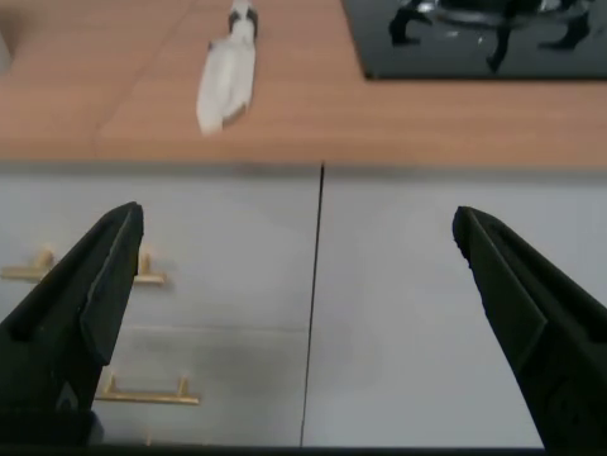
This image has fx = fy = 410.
Query: Is the spot at (x=278, y=252) less than 58 cm away from where the picture was taken?
Result: Yes.
Query: From where the camera sits, does the spot at (x=178, y=164) lie nearer than the spot at (x=497, y=400)?
Result: Yes.
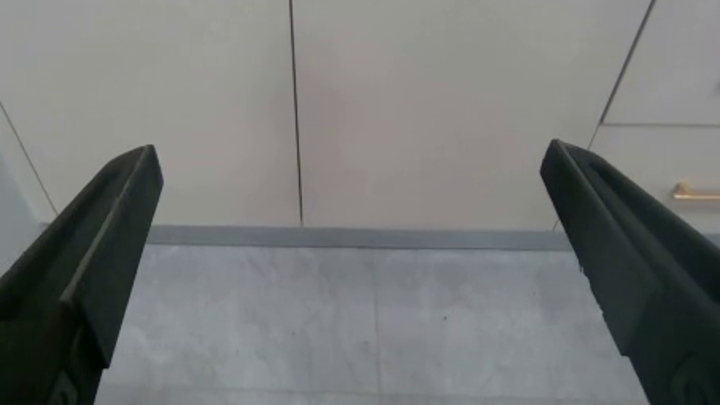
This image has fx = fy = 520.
Query: Is the cabinet doors seen at (x=285, y=50) less than 94 cm away from where the picture was taken?
Result: Yes.
Query: From where the camera sits, does the spot at (x=267, y=326) lie nearer than the spot at (x=679, y=140)?
Result: No.
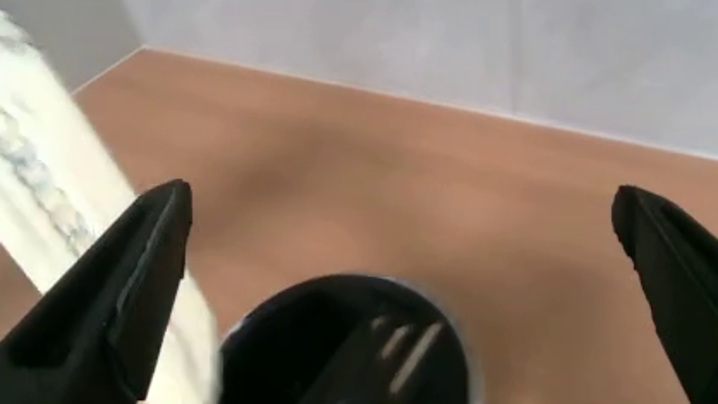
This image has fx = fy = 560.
Query: Is the spot at (x=377, y=241) less than 87 cm away from where the picture was taken?
Result: Yes.
Query: From where the camera sits, does the spot at (x=528, y=45) lie nearer than the spot at (x=201, y=112)?
Result: Yes.
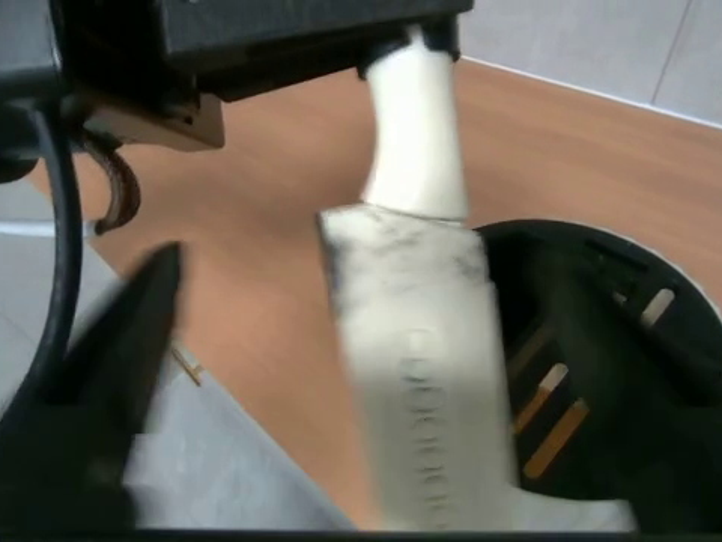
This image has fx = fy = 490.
Query: Is the spot at (x=161, y=450) less than 300 cm away from where the picture was taken?
Result: Yes.
Query: From where the camera sits, does the spot at (x=62, y=74) lie nearer than the spot at (x=257, y=166)?
Result: Yes.
